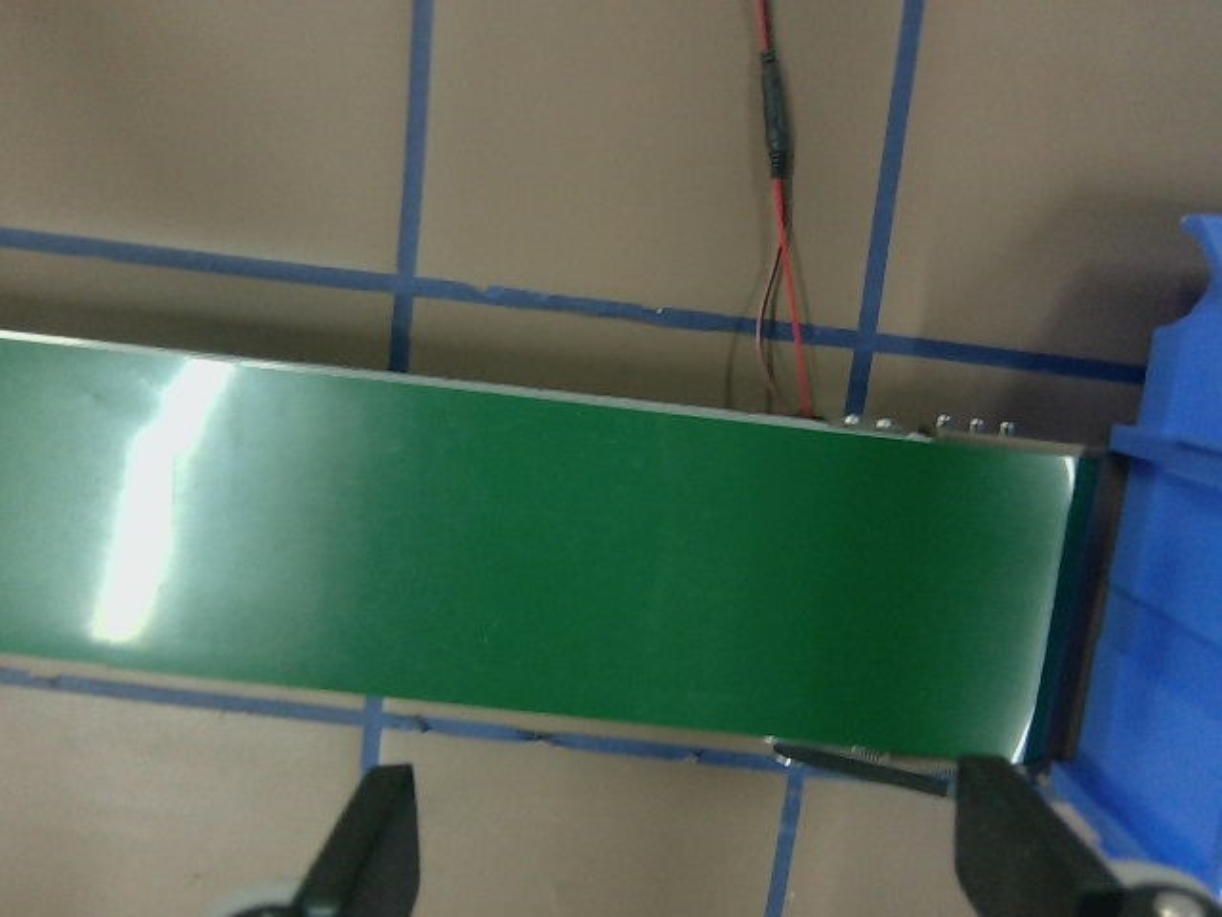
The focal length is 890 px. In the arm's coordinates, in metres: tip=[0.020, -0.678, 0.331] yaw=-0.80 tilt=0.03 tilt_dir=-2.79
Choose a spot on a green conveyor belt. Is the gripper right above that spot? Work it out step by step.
Green conveyor belt: at (537, 554)
Spot straight below the gripper: (648, 505)
Error right in the image ≈ -0.053 m
Error up in the image ≈ -0.022 m
Image right, in the arm's axes = (cos(yaw), sin(yaw)) = (cos(-0.80), sin(-0.80)) = (0.697, -0.717)
Image up, in the arm's axes = (-sin(yaw), cos(yaw)) = (0.717, 0.697)
Move = error right × image right + error up × image up = -0.053 × (0.697, -0.717) + (-0.022) × (0.717, 0.697) = (-0.053, 0.023) m
Target = tip + move = (0.020, -0.678) + (-0.053, 0.023) = (-0.033, -0.655) m
Length of the move = √((-0.053)² + 0.023²) = 0.058 m
Lined up (within 0.02 m)? 0.058 ≥ 0.02, so no
